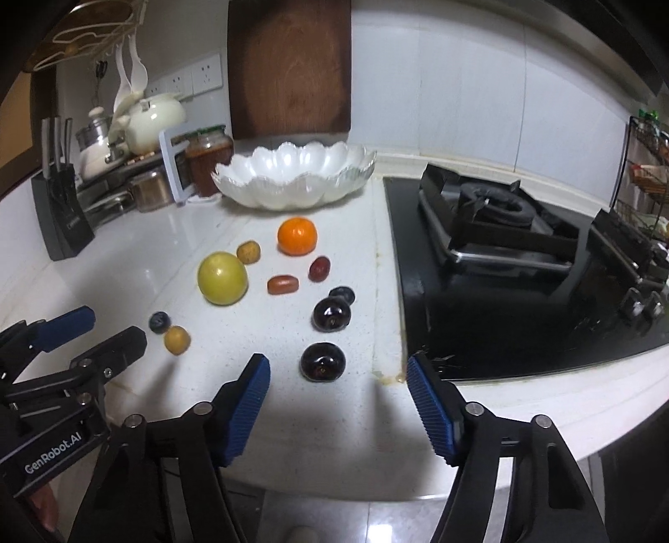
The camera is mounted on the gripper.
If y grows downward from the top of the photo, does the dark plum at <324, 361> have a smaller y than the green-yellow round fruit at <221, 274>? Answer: no
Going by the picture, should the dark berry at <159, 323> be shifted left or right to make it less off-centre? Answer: right
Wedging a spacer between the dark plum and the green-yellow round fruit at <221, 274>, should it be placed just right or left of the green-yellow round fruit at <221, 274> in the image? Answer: right
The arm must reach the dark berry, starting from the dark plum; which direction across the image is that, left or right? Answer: left
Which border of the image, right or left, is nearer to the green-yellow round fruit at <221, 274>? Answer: left
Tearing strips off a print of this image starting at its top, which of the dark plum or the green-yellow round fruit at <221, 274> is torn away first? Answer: the green-yellow round fruit
